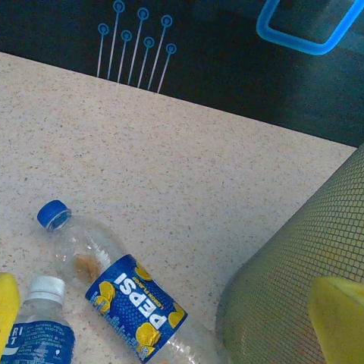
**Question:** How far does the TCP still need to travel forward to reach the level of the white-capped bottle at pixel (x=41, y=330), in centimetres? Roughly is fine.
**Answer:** Around 7 cm forward.

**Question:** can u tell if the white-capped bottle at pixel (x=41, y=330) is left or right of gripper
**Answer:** The answer is left.

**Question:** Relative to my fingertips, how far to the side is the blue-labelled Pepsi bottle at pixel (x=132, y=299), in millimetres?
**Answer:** Best guess: 25 mm to the left.

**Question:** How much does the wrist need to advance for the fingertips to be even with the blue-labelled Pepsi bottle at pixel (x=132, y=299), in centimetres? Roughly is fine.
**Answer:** Looks like 11 cm.

